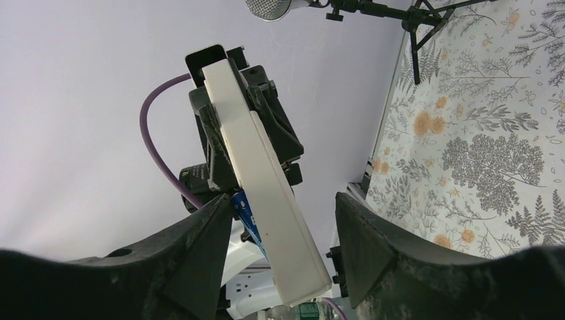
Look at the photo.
1. Depth-wise, which is further back, the remote control seen at <258, 183> or pixel <337, 133>? Use a full sentence.
Between the remote control seen at <258, 183> and pixel <337, 133>, the object deeper in the scene is pixel <337, 133>.
2. Depth-wise, which is further back, pixel <342, 49> or the blue battery seen at <244, 215>? Use a full sentence.
Between pixel <342, 49> and the blue battery seen at <244, 215>, the object deeper in the scene is pixel <342, 49>.
3. Depth-wise, which is further back, pixel <214, 255> or pixel <502, 43>? Use a full sentence.
Between pixel <214, 255> and pixel <502, 43>, the object deeper in the scene is pixel <502, 43>.
4. Depth-wise, which is further back, pixel <498, 79> or pixel <167, 97>? Use a full sentence.
Between pixel <498, 79> and pixel <167, 97>, the object deeper in the scene is pixel <167, 97>.
5. What's the camera depth reading for pixel <497, 49>? Use a full sentence.
Pixel <497, 49> lies at roughly 392 mm from the camera.
